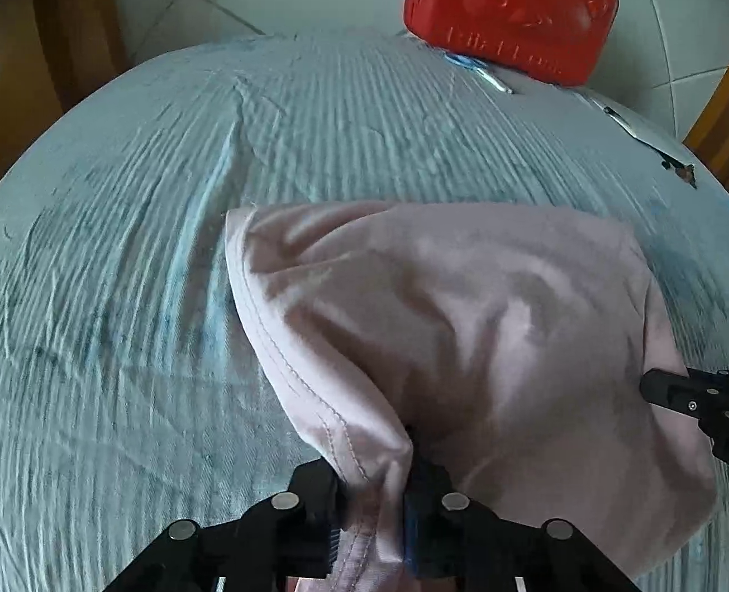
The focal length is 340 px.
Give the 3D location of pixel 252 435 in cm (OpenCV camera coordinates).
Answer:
(-4.5, 5.5, 12.4)

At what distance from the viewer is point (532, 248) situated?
0.173 metres

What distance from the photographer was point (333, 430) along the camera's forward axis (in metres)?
0.096

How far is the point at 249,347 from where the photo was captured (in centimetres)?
14.4

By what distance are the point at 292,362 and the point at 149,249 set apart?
0.412 ft

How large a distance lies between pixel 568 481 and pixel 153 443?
0.605 feet

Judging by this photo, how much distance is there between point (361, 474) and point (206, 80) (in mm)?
402

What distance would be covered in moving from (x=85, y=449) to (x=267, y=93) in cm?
31.0

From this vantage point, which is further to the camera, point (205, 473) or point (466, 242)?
point (466, 242)

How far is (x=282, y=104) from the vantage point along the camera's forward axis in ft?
0.862

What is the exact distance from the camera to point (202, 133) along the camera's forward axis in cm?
23.3

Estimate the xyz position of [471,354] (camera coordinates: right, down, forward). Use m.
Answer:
(0.044, 0.024, 0.136)

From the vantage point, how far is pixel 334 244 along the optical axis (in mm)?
159

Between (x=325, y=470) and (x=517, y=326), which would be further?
(x=517, y=326)

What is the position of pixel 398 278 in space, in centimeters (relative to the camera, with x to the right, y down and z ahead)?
(1.5, -0.8, 15.2)

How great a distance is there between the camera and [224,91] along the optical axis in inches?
10.91

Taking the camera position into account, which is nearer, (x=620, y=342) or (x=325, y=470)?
(x=325, y=470)

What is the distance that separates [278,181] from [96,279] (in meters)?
0.128

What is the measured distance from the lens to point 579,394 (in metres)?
0.134

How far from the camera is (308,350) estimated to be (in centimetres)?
11.3

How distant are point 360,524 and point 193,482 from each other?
0.243ft
